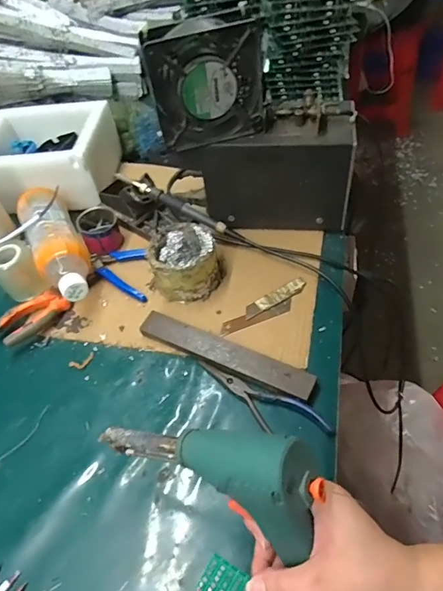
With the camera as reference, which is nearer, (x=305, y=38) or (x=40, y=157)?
(x=40, y=157)

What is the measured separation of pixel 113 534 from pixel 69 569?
1.73 inches

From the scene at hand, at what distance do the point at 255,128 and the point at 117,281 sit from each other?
10.05 inches

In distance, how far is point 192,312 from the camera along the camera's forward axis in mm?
531

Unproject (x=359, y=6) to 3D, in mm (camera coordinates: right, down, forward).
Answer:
(431, -904, 1377)

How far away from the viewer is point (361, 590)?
272mm

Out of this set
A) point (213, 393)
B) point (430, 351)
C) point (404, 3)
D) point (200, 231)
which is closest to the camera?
point (213, 393)

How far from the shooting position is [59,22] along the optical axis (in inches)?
35.11

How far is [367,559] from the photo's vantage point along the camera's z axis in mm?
277

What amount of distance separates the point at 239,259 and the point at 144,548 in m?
0.35

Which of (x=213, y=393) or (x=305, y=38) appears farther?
(x=305, y=38)

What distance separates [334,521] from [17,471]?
0.32 m

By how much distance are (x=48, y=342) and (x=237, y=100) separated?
0.36 meters

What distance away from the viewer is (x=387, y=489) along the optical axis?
67.3cm

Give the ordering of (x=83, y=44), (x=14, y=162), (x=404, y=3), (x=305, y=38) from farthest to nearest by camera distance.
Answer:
(x=404, y=3)
(x=83, y=44)
(x=305, y=38)
(x=14, y=162)

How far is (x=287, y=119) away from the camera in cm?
52.6

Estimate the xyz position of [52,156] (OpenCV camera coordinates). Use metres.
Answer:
(-0.236, -0.193, 0.612)

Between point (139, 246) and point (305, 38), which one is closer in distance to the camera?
point (139, 246)

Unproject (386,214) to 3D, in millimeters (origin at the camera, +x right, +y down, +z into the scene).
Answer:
(600, -294, 1581)

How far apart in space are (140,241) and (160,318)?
155mm

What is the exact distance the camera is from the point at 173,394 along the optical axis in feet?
1.54

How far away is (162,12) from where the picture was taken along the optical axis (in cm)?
121.0

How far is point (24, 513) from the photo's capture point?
40.3 centimetres
